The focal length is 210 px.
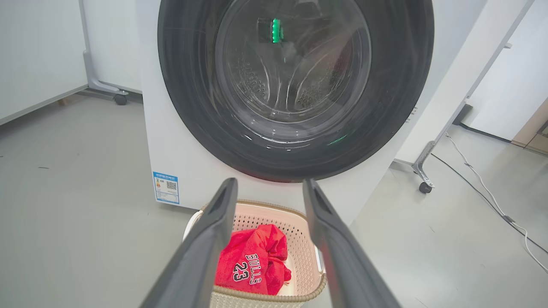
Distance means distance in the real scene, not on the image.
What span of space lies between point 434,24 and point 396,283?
0.622 m

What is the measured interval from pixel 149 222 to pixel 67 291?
7.86 inches

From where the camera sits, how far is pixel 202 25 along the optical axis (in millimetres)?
350

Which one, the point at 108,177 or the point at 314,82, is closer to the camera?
the point at 314,82

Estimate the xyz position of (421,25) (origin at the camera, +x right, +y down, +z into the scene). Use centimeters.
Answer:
(22.7, -21.4, 31.3)

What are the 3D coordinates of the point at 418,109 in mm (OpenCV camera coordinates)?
(294, -111, 423)

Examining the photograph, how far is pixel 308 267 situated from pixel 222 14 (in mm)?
495

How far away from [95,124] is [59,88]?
0.215m

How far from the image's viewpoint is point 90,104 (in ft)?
2.966

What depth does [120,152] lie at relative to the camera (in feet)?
2.326

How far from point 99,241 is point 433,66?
77.7cm

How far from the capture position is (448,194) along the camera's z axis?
1080mm

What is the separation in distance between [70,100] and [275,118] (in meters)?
1.005

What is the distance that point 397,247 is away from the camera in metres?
0.689

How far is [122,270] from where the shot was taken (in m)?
0.424

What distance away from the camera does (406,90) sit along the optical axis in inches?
14.54

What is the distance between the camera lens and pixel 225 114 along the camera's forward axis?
436 millimetres

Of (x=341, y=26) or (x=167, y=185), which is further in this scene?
(x=167, y=185)

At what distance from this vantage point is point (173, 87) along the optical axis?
386mm

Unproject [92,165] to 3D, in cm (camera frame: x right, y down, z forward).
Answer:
(-55.9, 0.6, 62.7)

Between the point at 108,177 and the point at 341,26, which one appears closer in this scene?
the point at 341,26
